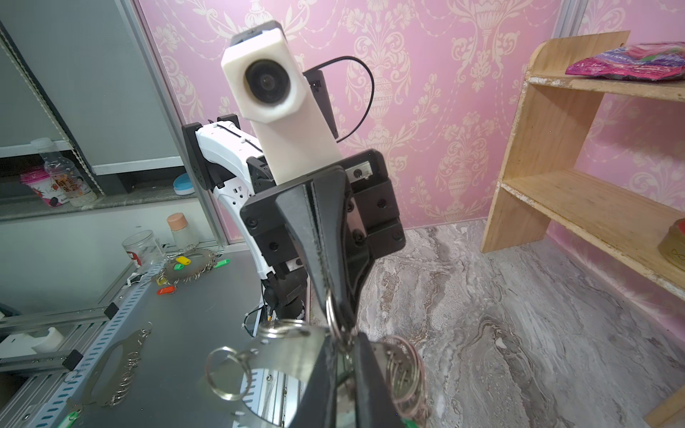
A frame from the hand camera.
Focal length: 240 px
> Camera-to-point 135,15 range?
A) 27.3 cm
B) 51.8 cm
B
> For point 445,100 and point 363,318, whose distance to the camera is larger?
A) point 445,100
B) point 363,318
A
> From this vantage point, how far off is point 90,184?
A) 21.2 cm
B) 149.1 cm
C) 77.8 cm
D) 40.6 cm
C
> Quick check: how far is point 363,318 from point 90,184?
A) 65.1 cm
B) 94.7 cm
B
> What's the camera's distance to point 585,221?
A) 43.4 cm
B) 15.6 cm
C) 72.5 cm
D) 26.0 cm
A
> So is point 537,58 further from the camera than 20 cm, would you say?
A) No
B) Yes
B
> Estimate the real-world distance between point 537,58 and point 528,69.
1.9 cm
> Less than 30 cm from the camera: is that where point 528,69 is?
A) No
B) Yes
A
